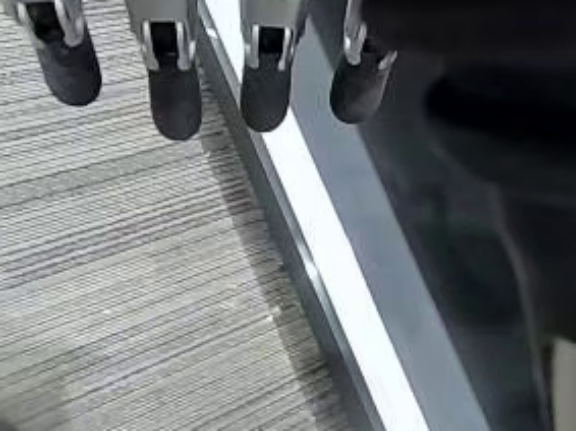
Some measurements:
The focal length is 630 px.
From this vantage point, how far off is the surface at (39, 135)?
56.9 cm

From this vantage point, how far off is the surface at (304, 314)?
64.1 cm

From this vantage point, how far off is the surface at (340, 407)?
63.7 cm

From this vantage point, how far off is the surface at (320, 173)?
55.2 cm

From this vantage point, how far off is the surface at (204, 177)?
62.7 cm

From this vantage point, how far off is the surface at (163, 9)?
14.3 cm

